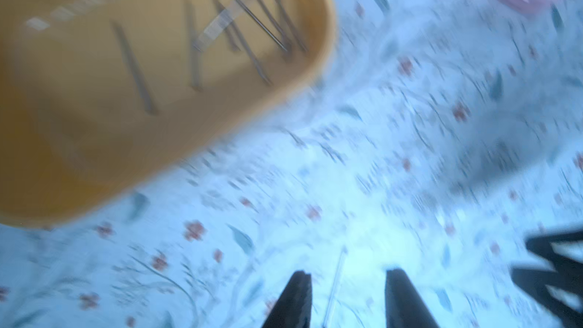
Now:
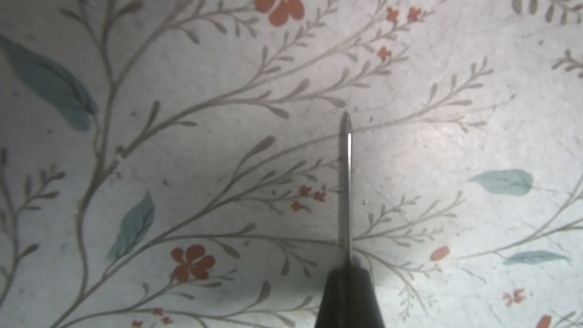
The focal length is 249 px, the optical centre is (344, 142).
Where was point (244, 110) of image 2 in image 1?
[300, 245]
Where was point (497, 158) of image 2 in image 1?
[388, 259]
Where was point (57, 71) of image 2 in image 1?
[247, 236]
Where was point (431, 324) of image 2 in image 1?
out of view
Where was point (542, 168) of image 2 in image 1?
[405, 262]
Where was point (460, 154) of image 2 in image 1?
[374, 258]
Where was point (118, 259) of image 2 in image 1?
[247, 305]
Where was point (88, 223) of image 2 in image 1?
[241, 289]
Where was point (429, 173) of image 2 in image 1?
[363, 266]
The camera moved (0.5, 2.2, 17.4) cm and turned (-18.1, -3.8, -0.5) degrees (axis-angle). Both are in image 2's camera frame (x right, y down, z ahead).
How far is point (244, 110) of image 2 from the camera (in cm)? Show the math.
In image 1: (300, 245)
Lens distortion: small, but non-square pixels can throw off triangulation
Depth by eye ≈ 7.4 cm
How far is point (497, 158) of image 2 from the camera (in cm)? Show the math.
In image 1: (388, 259)
Lens distortion: small, but non-square pixels can throw off triangulation
Depth by eye ≈ 8.8 cm
